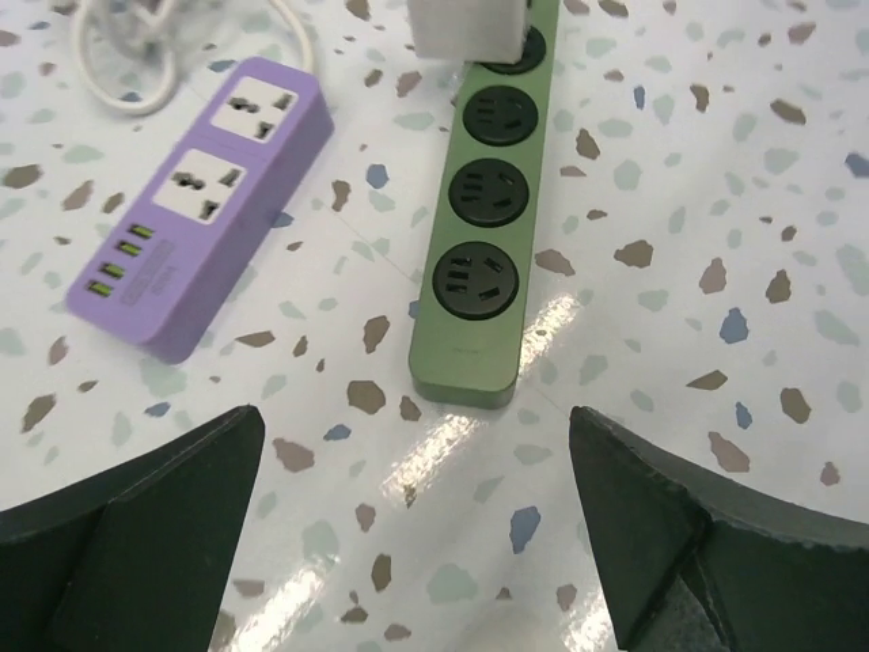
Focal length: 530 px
(1) Turn this picture through a full turn: is the purple power strip near (167, 268) then on the left or right of it?
Solution: Left.
(2) If the green power strip near (466, 347) started tipping sideways toward the purple power strip near (167, 268), which side of the green power strip near (466, 347), left or right as the camera sees it, would need a brace?
Solution: Left.
